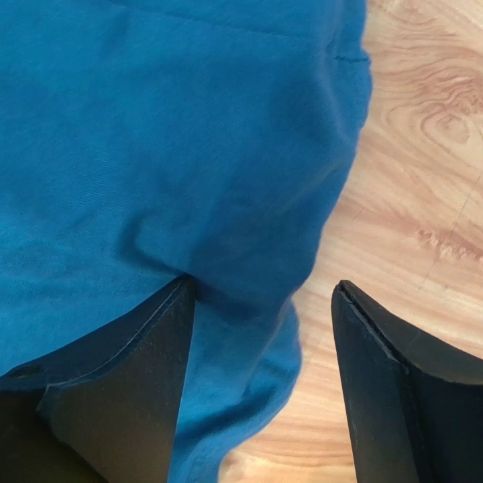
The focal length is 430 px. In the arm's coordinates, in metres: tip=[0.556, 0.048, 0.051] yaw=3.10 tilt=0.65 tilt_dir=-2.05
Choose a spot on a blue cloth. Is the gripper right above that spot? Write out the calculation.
Blue cloth: at (97, 145)
Going straight down, the gripper lands at: (245, 268)
Offset right in the image ≈ -0.048 m
Offset up in the image ≈ 0.049 m
Image right, in the arm's axes = (cos(yaw), sin(yaw)) = (cos(3.10), sin(3.10)) = (-0.999, 0.042)
Image up, in the arm's axes = (-sin(yaw), cos(yaw)) = (-0.042, -0.999)
Move = offset right × image right + offset up × image up = -0.048 × (-0.999, 0.042) + 0.049 × (-0.042, -0.999) = (0.046, -0.051) m
Goal = tip + move = (0.556, 0.048) + (0.046, -0.051) = (0.602, -0.003) m
Distance to move = √(0.046² + (-0.051)²) = 0.069 m
Lined up (within 0.02 m)? 0.069 ≥ 0.02, so no
